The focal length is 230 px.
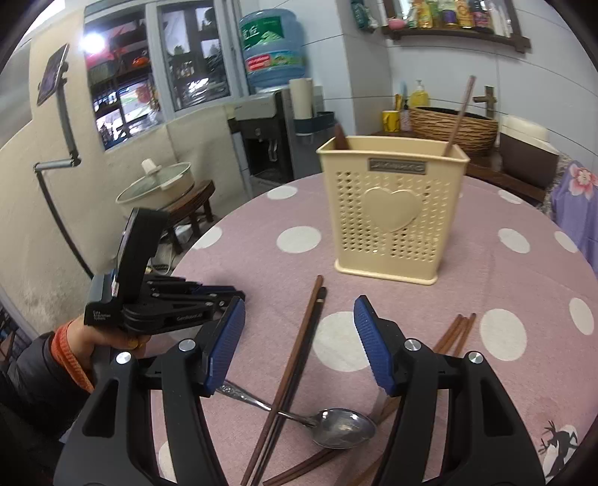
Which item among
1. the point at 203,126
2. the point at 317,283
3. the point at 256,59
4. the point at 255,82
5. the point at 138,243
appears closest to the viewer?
the point at 138,243

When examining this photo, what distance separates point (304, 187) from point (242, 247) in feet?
0.750

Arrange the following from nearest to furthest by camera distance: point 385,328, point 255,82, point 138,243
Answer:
point 385,328 < point 138,243 < point 255,82

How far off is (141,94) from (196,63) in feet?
9.286

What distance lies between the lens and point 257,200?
1.668ft

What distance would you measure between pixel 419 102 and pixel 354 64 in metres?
0.380

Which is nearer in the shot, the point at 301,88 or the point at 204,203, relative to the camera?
the point at 204,203

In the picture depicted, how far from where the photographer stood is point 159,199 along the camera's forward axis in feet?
1.854

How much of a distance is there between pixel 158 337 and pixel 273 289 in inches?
6.59

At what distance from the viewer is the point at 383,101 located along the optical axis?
0.951 metres

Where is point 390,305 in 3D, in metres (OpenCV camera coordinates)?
(0.100, 0.070, 0.234)

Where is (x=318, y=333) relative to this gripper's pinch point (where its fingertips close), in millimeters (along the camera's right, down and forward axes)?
(18, 57, 93)

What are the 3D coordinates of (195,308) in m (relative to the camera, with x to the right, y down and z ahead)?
(-0.090, 0.057, 0.178)

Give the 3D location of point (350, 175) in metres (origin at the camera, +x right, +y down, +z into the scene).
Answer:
(0.047, -0.062, 0.204)

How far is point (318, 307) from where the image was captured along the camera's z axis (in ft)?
0.806

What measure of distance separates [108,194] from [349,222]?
0.985 metres

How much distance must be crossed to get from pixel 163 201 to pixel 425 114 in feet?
2.911

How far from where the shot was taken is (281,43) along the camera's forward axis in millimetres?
677

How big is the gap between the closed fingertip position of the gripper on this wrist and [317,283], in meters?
0.148

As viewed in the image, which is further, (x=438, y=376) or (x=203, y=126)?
(x=203, y=126)

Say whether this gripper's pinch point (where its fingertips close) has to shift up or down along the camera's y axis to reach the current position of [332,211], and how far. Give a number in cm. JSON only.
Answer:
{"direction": "up", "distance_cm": 6.9}

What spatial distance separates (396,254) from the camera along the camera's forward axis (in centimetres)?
24.0

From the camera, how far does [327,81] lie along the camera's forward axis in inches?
32.74

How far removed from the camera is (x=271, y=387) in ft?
0.590

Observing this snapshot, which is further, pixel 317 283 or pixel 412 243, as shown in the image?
pixel 317 283

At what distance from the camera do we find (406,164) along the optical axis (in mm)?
176

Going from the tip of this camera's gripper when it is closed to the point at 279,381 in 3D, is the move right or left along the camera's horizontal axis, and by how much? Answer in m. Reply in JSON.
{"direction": "left", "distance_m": 0.020}
